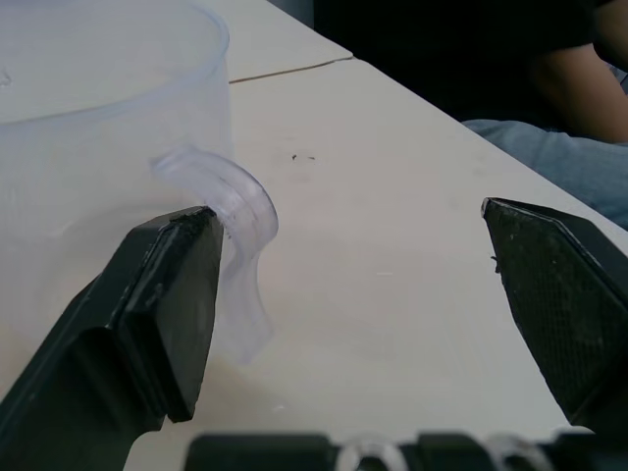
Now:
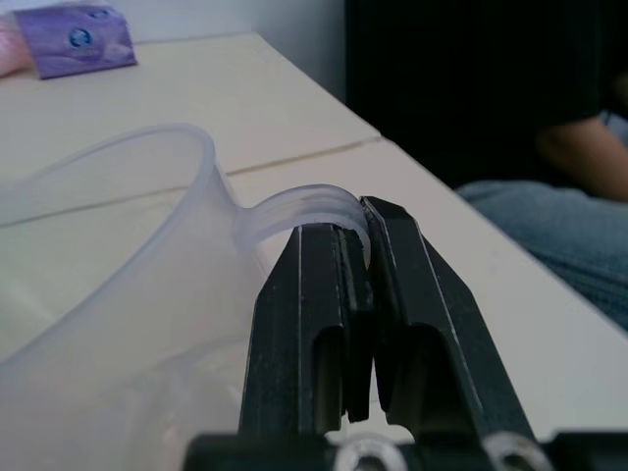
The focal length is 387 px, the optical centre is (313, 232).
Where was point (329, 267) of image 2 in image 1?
on the gripper
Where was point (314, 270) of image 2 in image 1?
on the gripper
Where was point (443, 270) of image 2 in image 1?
on the gripper
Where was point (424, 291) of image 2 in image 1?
on the gripper
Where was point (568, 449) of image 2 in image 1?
on the gripper
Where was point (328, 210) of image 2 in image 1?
moved
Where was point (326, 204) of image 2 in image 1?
moved
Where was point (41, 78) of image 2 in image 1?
out of view
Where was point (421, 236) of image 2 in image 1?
on the gripper
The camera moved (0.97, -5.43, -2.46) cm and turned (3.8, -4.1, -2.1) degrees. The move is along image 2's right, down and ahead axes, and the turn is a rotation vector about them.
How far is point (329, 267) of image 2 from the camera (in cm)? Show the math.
Match in image 1: it moves with the camera, so can't triangulate
Estimated depth ≈ 6.6 cm
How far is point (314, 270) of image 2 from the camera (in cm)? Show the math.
Match in image 1: it moves with the camera, so can't triangulate
Estimated depth ≈ 6.6 cm
